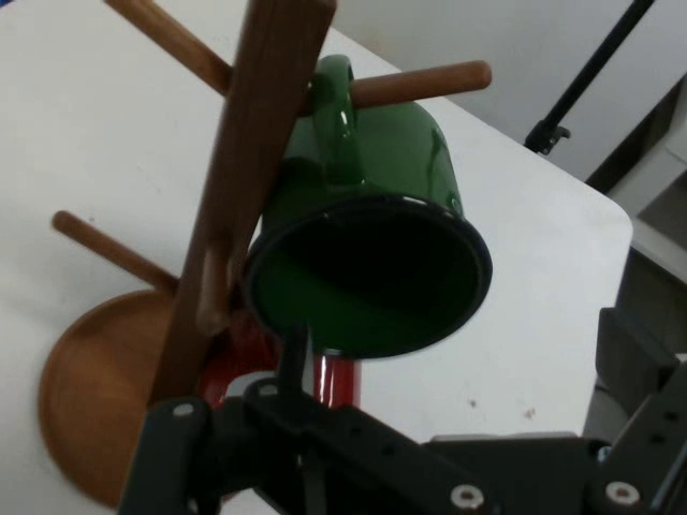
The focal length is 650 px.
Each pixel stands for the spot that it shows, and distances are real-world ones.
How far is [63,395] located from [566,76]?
960 millimetres

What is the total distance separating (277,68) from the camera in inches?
7.73

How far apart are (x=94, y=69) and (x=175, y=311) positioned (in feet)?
1.024

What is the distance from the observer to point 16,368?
1.234ft

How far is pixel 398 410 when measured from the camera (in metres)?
0.437

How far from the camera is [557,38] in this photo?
1040mm

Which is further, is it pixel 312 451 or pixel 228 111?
pixel 228 111

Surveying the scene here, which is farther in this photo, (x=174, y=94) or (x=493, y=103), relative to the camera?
(x=493, y=103)

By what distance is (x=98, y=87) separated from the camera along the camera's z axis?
0.517 m

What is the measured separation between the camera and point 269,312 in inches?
9.36

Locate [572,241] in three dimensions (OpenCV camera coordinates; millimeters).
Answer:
(207, -13, 593)

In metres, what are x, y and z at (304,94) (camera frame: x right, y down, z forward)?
(-0.013, -0.052, 0.207)

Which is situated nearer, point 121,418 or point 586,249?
point 121,418

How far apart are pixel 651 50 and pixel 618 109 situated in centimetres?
11.8

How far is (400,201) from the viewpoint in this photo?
20.1 centimetres

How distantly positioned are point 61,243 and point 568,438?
38.8 centimetres

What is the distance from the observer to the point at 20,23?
0.531 meters

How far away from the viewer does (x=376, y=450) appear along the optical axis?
11.0cm

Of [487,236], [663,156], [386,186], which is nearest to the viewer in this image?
[386,186]

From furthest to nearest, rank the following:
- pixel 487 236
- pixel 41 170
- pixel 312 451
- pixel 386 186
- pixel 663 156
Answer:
pixel 663 156 > pixel 487 236 > pixel 41 170 > pixel 386 186 > pixel 312 451

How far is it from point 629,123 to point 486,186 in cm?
62.8

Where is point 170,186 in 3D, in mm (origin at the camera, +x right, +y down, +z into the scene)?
(-129, -53, 484)

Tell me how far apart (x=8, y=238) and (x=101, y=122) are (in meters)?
0.123
